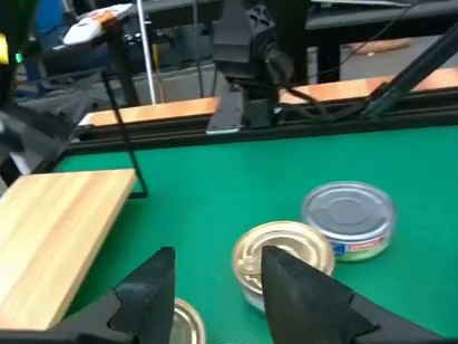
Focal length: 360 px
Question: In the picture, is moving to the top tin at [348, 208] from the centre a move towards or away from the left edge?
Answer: away from

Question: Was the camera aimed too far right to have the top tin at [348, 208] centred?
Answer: no

